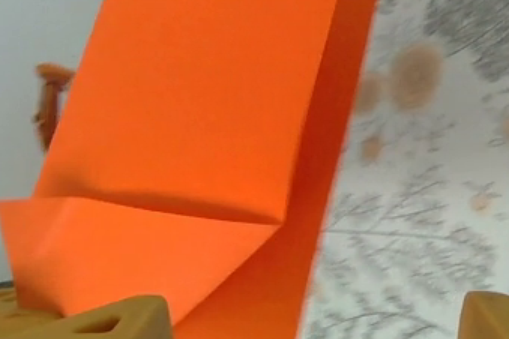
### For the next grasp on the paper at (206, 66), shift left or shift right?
Left.

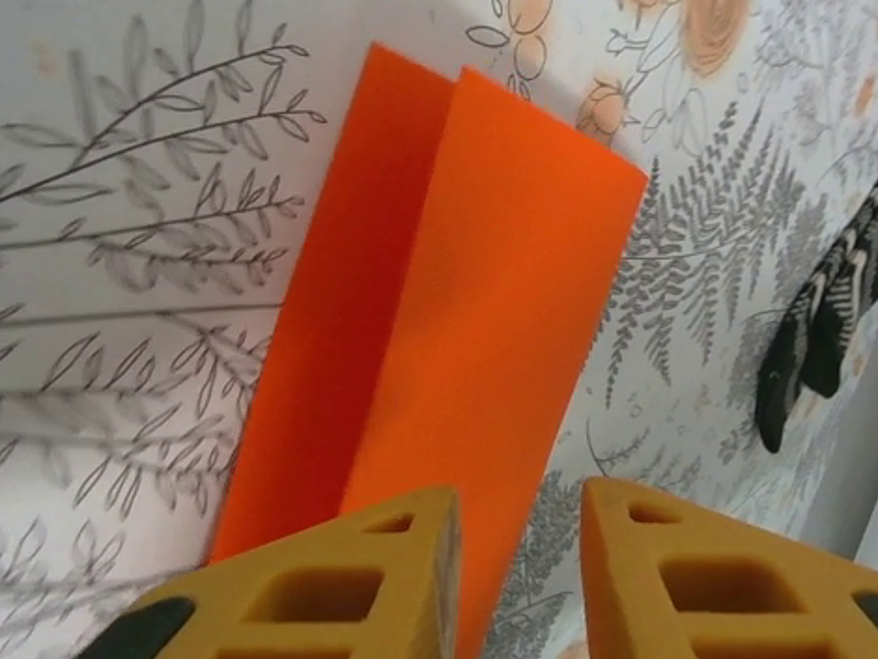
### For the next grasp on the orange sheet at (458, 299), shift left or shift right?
Left.

